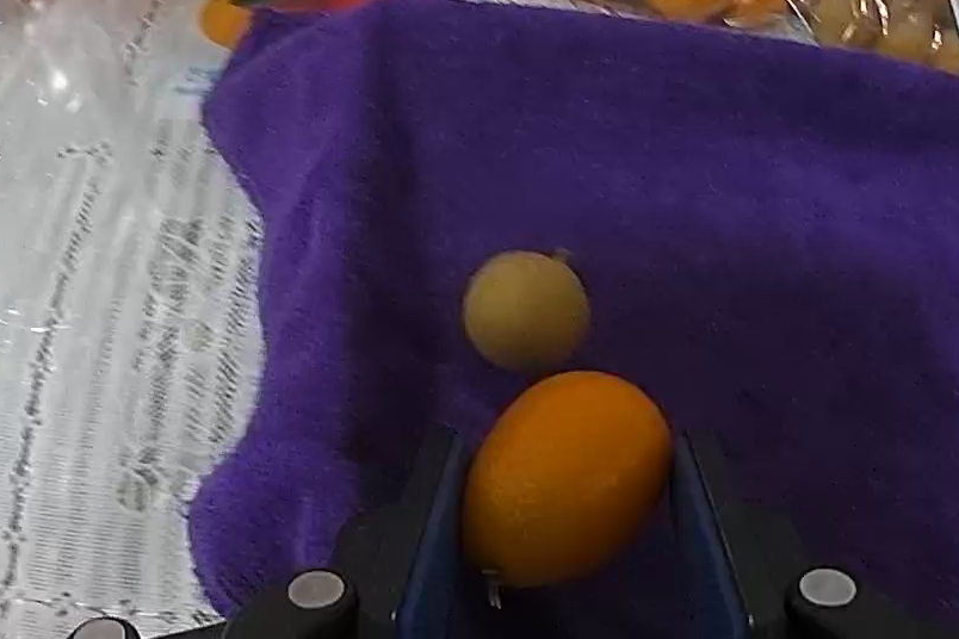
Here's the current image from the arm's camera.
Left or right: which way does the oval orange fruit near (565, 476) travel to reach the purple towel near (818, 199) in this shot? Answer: right
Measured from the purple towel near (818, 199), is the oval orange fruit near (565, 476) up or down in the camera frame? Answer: down
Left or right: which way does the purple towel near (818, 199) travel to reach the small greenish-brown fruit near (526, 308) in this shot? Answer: left
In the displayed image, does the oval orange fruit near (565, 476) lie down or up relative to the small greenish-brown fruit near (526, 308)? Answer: down
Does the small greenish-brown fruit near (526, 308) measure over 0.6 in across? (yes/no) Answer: yes
